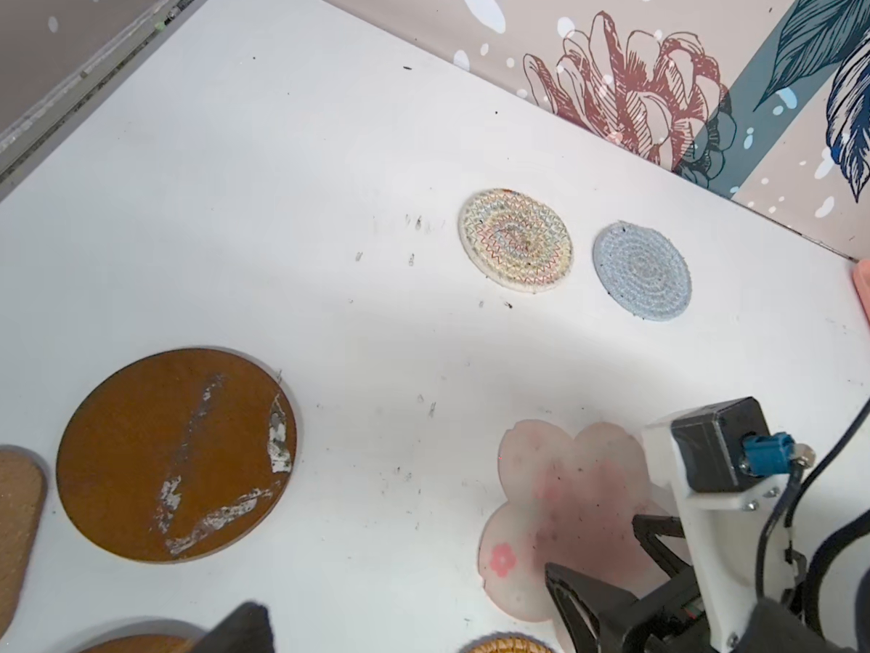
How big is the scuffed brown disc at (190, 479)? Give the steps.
Actual size ~ 10.9 cm
Edges: (131, 364), (225, 546)
Apparent size = sqrt((225 - 131)**2 + (546 - 364)**2) = 205 px
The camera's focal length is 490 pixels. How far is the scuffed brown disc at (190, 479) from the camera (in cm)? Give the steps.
Distance from the camera = focal length * actual size / apparent size = 490 * 10.9 / 205 = 26.1 cm
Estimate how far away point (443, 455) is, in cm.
32.2
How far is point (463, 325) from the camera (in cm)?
37.4
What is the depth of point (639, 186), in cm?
53.8
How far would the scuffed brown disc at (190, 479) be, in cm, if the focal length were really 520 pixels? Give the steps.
Distance from the camera = focal length * actual size / apparent size = 520 * 10.9 / 205 = 27.6 cm
